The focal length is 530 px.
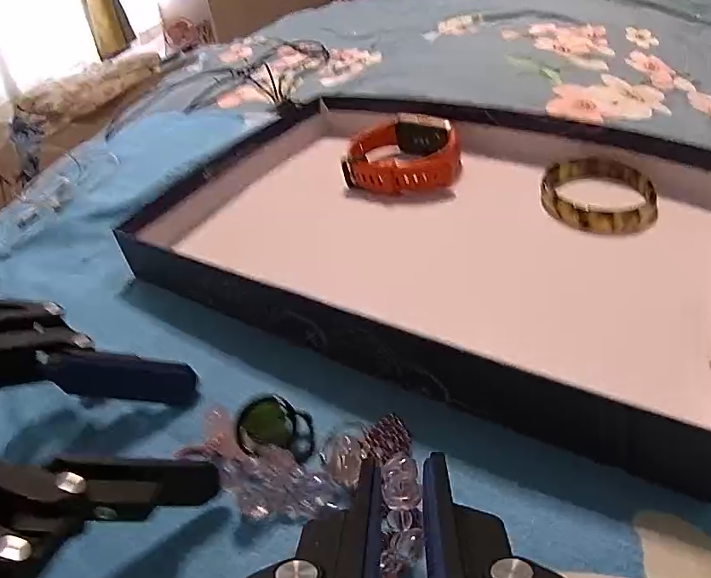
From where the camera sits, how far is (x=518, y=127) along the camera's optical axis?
287 millimetres

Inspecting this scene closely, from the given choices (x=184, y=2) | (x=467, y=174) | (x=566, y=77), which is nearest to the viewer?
(x=467, y=174)

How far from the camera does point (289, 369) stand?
0.656ft

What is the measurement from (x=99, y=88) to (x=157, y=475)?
2.275 meters

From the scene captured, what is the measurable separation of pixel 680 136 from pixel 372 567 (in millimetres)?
500

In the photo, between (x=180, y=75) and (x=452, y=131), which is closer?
(x=452, y=131)

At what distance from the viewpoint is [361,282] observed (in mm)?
231

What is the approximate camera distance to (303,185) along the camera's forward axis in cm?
31.7

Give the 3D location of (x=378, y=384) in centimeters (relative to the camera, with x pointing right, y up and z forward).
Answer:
(0.8, -3.4, 18.5)

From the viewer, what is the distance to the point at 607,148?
25.8 cm

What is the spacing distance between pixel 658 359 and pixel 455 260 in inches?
3.88

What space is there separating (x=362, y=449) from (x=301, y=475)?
0.069ft

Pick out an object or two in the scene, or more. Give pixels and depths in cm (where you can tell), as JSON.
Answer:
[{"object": "brown bangle", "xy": [600, 196]}, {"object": "dark blue tray", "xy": [481, 379], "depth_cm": 15.0}, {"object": "clear bead bracelet", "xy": [400, 506]}, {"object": "orange watch", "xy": [409, 157]}, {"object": "black ring", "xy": [268, 421]}]

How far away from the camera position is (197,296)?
0.239 meters

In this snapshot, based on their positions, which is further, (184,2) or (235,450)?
(184,2)

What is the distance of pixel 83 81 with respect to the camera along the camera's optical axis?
6.350ft

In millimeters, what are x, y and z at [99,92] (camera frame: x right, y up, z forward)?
(-1098, 859, 1937)

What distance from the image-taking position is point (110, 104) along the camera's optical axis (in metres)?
1.986
